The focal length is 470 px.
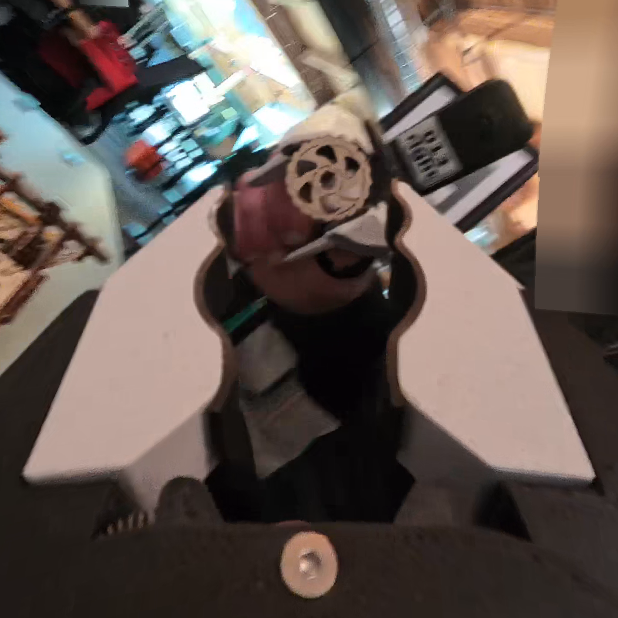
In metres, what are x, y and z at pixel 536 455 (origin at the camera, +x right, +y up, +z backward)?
(0.031, -0.019, -0.067)

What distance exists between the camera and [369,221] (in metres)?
0.186

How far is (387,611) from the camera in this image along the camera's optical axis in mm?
51

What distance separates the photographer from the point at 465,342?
8.2 cm

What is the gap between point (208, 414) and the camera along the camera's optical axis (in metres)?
0.073

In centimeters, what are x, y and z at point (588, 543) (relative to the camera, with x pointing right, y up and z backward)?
(3.2, -2.6, -5.9)

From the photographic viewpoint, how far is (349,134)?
0.684 feet

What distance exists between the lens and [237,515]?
33.9 cm

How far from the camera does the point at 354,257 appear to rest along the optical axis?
275 mm

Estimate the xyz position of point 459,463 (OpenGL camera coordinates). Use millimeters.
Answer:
(20, -20, -68)

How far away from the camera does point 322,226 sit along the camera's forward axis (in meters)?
0.262

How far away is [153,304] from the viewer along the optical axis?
0.294ft
